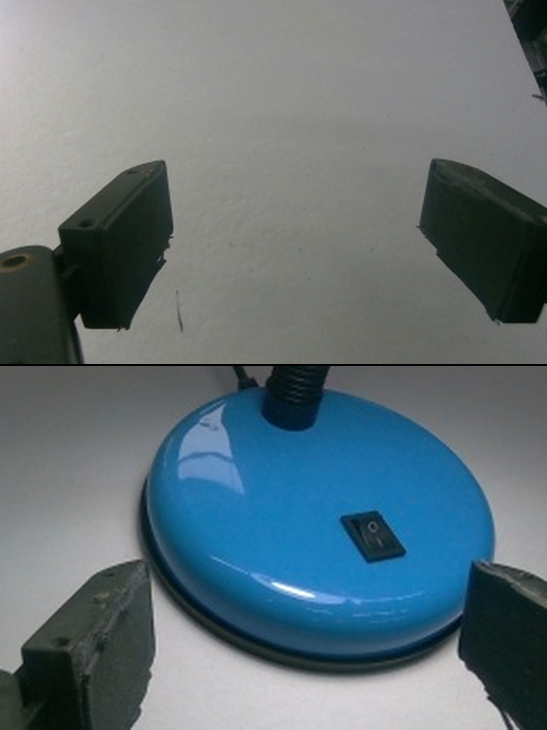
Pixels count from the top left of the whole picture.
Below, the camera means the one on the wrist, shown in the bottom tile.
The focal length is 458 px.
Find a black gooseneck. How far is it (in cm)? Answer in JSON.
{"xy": [299, 366], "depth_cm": 17.5}
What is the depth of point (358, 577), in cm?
14.8
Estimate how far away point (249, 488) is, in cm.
16.6
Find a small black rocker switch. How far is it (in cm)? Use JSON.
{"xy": [373, 537], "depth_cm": 15.7}
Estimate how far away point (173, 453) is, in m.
0.174
